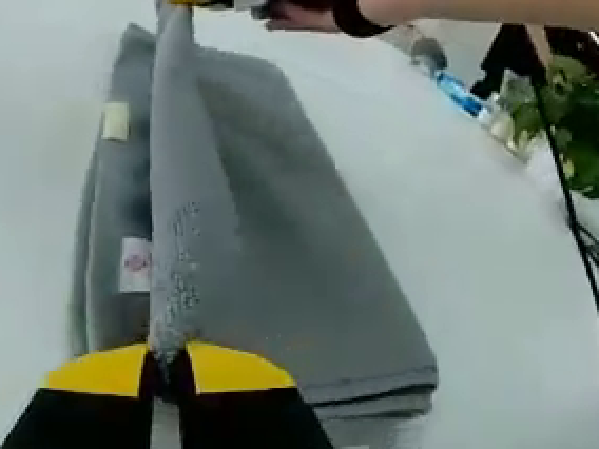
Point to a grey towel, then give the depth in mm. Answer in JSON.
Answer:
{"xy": [306, 241], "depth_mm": 266}

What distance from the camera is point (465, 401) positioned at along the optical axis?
0.253 meters

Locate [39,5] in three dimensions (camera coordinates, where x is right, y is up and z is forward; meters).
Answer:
(-0.243, 0.207, 0.336)

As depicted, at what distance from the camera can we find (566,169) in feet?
2.705

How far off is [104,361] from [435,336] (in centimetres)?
24.0

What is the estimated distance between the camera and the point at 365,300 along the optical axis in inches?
9.81

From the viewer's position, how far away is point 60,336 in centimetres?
15.1

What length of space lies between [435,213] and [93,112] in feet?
1.079

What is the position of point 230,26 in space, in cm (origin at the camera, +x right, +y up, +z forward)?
(-8.9, 27.4, 57.2)

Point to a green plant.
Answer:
(591, 131)

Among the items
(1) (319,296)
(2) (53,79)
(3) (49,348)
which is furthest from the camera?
(2) (53,79)

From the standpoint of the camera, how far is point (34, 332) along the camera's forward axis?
14.5 cm

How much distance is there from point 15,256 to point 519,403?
331 mm

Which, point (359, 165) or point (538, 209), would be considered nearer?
point (359, 165)

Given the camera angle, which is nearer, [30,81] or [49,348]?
[49,348]

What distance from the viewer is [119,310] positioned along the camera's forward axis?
165mm

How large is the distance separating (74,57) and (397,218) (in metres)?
0.299

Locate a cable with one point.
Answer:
(591, 281)

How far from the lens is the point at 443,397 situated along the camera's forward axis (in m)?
0.247

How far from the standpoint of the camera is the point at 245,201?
0.866ft
